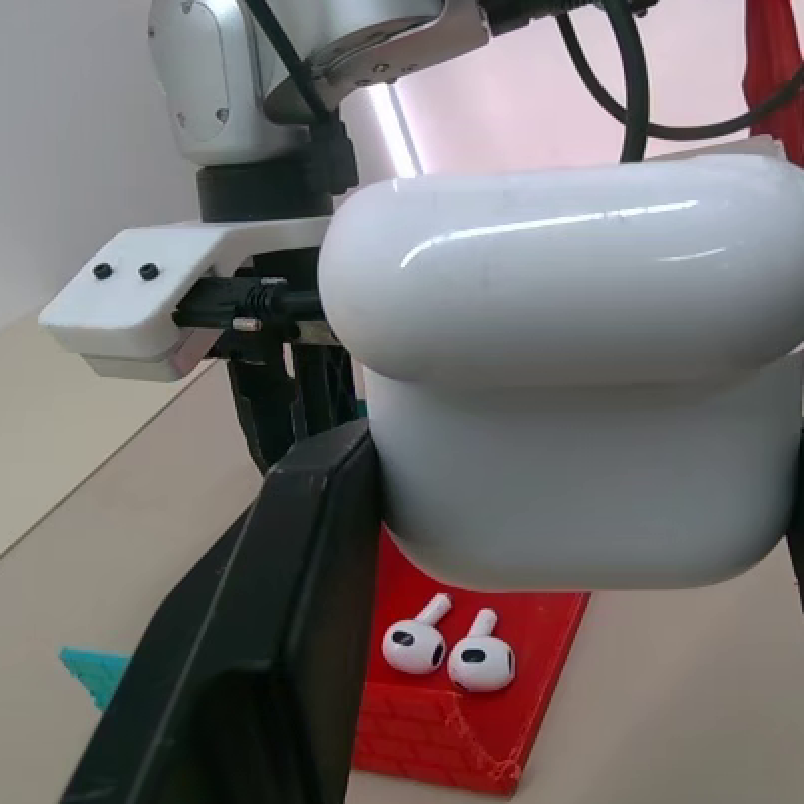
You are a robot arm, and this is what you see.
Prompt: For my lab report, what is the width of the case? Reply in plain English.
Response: 0.048 meters

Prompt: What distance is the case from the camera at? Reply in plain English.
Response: It's 0.077 meters away.

